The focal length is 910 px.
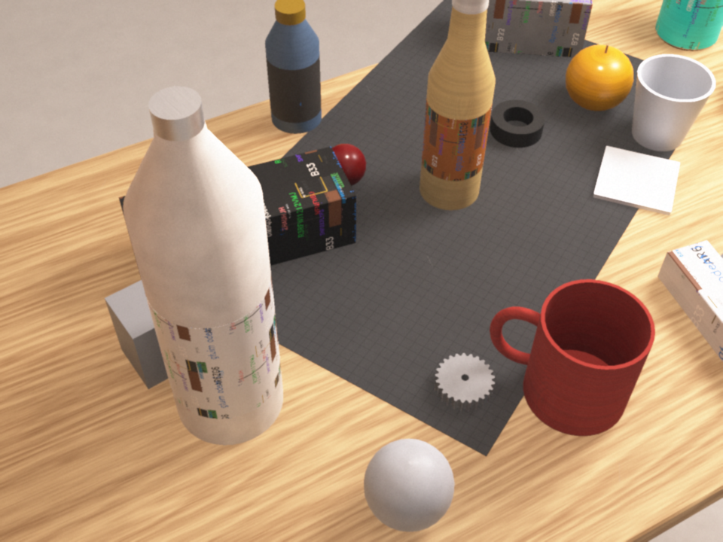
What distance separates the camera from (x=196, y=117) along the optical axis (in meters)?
0.52

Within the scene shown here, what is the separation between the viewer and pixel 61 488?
701 mm

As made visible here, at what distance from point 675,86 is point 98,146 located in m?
1.53

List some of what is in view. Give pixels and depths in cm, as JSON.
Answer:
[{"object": "bottle", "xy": [458, 111], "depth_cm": 80.4}, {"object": "tile", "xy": [637, 180], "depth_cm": 92.0}]

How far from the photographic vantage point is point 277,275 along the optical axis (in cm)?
84.2

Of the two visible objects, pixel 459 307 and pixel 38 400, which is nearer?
pixel 38 400

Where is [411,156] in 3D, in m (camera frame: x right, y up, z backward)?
(0.052, 0.120, -0.949)

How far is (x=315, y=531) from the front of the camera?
0.68 metres

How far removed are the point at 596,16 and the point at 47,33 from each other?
5.830ft

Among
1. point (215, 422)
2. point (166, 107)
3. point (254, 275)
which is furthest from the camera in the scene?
point (215, 422)

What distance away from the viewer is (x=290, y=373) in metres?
0.77

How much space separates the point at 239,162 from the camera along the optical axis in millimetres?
571

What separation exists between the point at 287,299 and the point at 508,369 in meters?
0.21

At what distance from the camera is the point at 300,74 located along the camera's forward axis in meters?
0.91

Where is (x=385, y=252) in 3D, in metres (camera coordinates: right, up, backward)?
(0.022, 0.017, -0.861)

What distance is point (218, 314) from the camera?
1.969 feet

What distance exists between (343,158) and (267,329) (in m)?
0.28

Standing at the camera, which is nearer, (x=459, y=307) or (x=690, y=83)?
(x=459, y=307)
